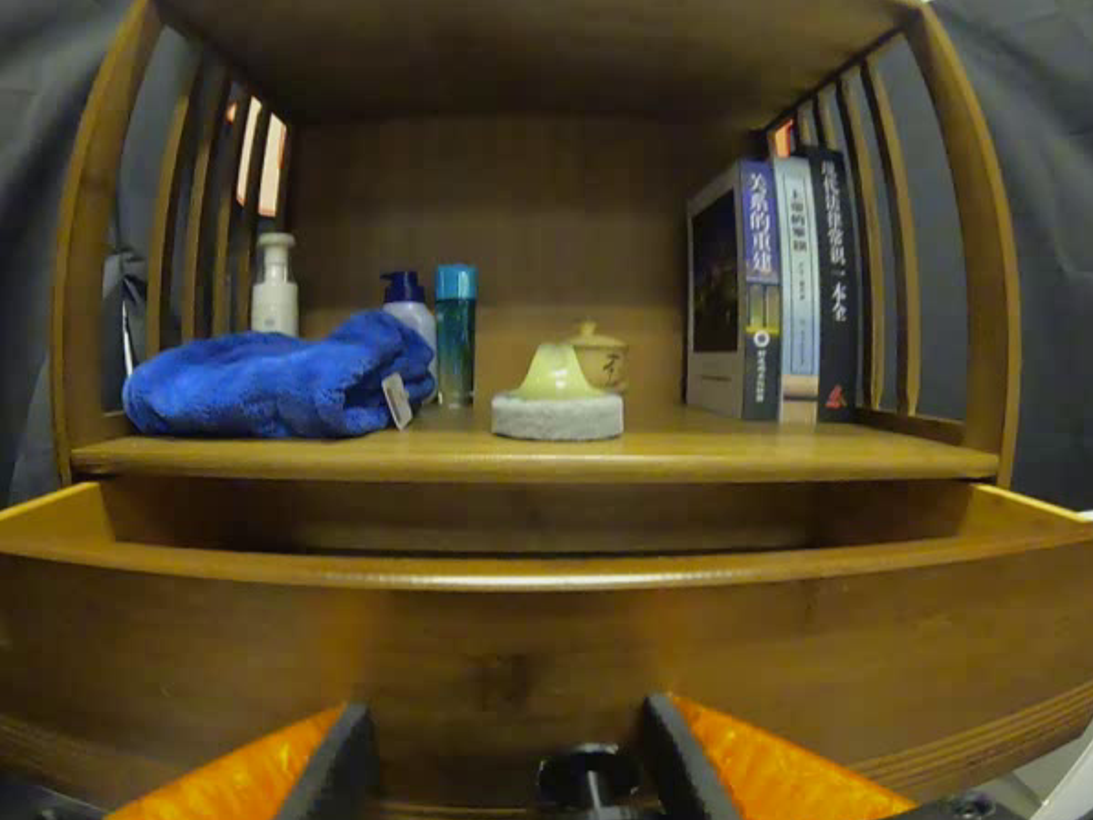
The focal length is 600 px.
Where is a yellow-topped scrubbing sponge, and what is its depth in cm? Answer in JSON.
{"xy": [558, 402], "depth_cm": 32.4}
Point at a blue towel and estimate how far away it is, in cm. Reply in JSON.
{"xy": [277, 384], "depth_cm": 30.6}
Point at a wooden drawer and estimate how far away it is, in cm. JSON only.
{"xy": [516, 650], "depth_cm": 14.1}
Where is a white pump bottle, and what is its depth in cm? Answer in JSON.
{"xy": [274, 285], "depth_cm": 50.5}
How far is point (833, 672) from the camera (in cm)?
14.6
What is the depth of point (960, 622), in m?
0.145
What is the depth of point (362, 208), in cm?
58.8
